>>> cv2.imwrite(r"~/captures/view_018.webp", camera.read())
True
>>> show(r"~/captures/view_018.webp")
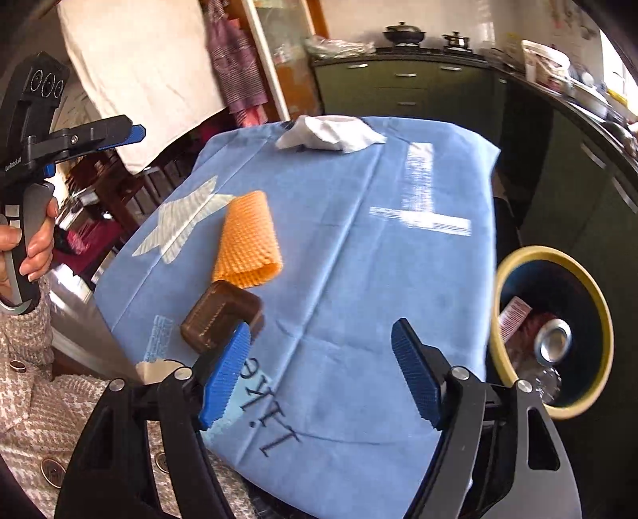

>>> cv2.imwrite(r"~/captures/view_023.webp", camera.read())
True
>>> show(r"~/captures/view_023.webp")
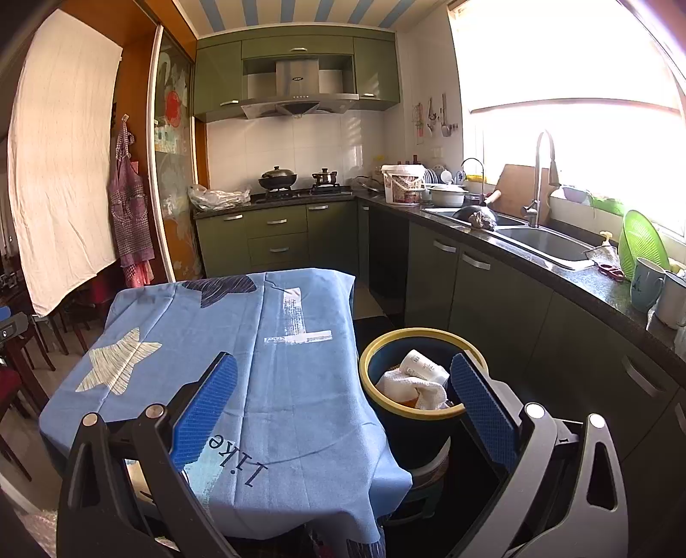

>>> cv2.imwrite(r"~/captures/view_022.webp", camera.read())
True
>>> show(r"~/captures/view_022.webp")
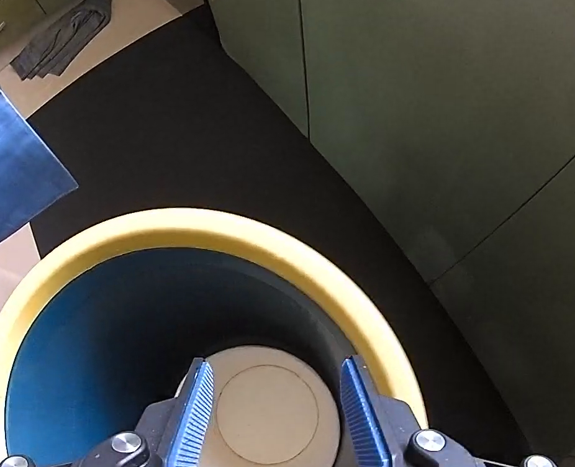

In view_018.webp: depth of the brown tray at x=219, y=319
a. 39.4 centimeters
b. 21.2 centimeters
b. 21.2 centimeters
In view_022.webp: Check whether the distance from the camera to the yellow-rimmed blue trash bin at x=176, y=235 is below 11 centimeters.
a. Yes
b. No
b. No
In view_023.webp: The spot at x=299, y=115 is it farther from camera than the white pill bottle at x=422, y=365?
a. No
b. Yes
b. Yes
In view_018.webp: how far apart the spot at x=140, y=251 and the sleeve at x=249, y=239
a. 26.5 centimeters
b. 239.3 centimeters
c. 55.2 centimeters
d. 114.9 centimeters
a. 26.5 centimeters
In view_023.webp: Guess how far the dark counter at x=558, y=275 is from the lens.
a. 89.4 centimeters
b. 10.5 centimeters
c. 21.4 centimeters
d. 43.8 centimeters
d. 43.8 centimeters
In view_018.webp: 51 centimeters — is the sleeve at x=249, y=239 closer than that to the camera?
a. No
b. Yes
b. Yes
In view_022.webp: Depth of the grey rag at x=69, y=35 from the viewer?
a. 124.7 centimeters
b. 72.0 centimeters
a. 124.7 centimeters
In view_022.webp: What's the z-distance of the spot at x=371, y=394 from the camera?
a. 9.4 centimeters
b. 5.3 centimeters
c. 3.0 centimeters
a. 9.4 centimeters
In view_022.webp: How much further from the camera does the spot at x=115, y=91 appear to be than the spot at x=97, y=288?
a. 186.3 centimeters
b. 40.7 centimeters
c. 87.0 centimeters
c. 87.0 centimeters
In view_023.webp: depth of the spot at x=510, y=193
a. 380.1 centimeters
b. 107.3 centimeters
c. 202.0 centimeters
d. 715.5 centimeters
b. 107.3 centimeters
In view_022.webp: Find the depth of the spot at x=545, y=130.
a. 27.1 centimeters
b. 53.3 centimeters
a. 27.1 centimeters
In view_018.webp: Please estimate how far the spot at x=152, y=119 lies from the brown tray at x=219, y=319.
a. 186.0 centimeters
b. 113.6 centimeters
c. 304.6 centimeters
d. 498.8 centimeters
b. 113.6 centimeters
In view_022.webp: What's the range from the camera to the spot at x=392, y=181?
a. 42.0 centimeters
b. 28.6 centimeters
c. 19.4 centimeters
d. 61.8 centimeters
d. 61.8 centimeters
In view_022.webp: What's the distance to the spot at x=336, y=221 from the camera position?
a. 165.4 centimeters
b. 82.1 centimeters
b. 82.1 centimeters
